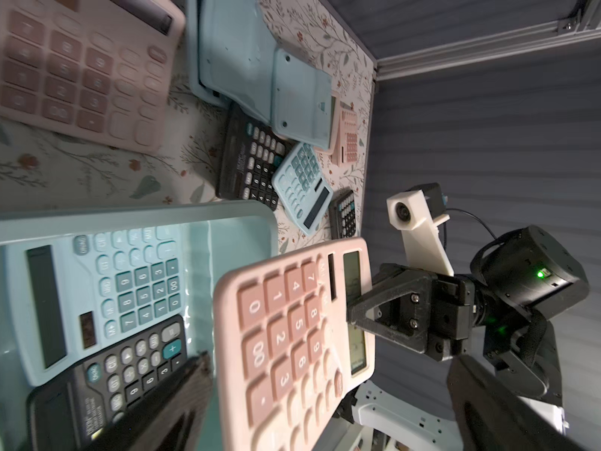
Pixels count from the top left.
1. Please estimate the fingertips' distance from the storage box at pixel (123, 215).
About 15.2 cm.
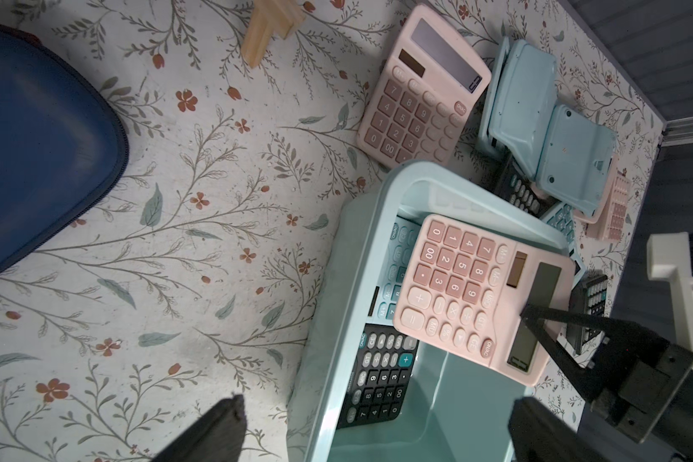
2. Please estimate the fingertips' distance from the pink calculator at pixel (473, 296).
About 19.8 cm.
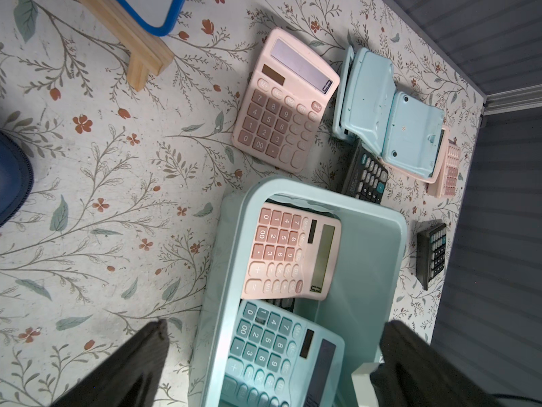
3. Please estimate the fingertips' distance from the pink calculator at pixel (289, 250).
About 21.5 cm.
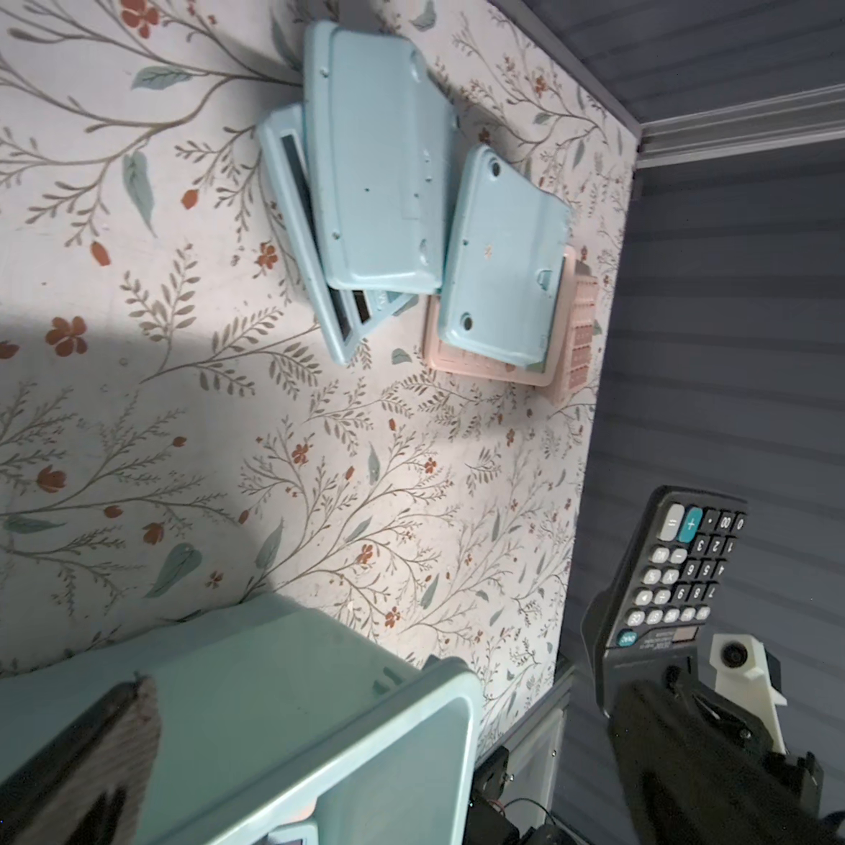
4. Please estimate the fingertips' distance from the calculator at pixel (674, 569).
About 30.1 cm.
